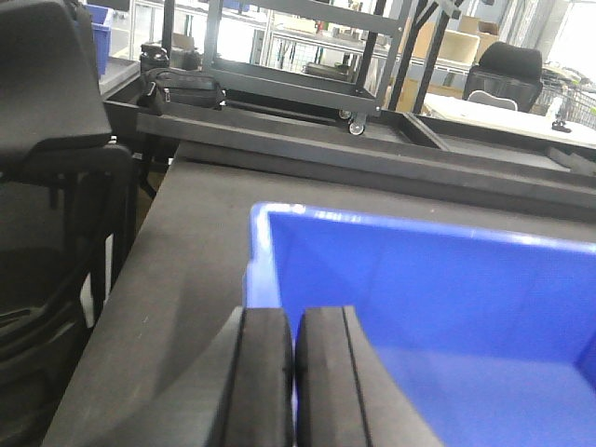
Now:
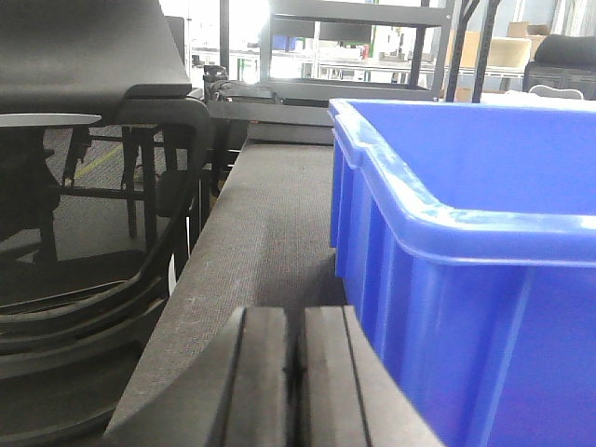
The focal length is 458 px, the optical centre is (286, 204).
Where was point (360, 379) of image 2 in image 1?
on the gripper
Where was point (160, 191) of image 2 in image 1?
[72, 230]
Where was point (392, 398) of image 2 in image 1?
on the gripper
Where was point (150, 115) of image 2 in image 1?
[62, 167]
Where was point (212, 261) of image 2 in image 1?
[114, 355]
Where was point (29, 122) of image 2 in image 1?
out of view
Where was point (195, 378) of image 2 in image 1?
on the gripper
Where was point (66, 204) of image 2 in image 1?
out of view
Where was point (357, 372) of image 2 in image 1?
on the gripper
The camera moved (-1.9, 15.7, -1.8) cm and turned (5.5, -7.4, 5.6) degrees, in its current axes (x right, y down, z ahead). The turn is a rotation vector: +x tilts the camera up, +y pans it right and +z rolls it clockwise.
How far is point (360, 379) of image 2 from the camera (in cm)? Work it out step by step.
In image 1: it moves with the camera, so can't triangulate
Depth ≈ 7.9 cm
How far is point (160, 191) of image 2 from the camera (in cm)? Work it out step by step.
In image 1: (72, 230)
Lens distortion: small
With the camera's turn undone = (72, 230) rotated by (-5.5, 7.4, -5.6) degrees = (144, 289)
Parallax in y = 289 − 191 = 98 px
Pixels from centre = 289 − 204 = 85 px
Depth = (focal length × move down − pixels from centre × move ahead) ÷ parallax = (458 × 15.7 − 85 × (-1.8)) ÷ 98 = (7190.6 − (-153)) ÷ 98 = 7343.6 ÷ 98 = 74.9 cm
